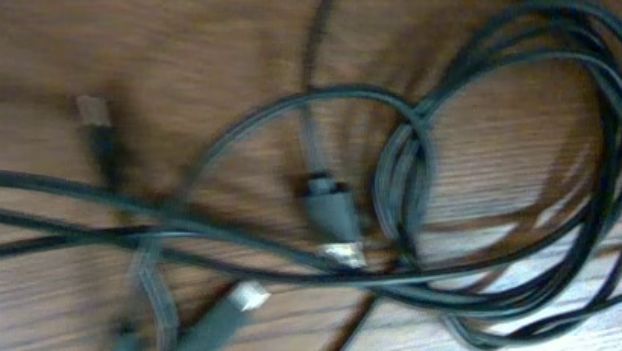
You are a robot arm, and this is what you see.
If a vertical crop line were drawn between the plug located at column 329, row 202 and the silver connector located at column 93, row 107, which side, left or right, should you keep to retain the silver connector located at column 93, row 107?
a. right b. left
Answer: b.
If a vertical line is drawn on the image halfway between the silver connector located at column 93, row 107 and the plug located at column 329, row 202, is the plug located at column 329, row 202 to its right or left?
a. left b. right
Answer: b.
